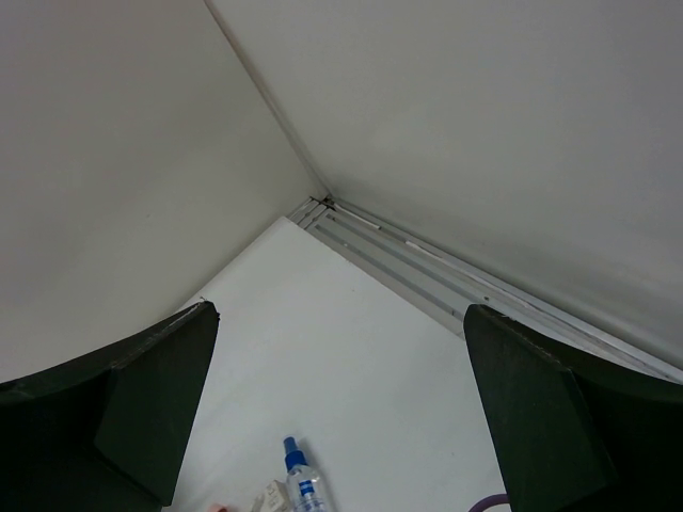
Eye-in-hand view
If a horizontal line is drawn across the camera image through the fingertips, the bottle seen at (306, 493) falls below it.
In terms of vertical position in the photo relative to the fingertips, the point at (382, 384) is further down.
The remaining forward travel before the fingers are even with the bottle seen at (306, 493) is 1.2 cm.
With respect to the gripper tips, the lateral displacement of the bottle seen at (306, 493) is 3.2 cm to the left.
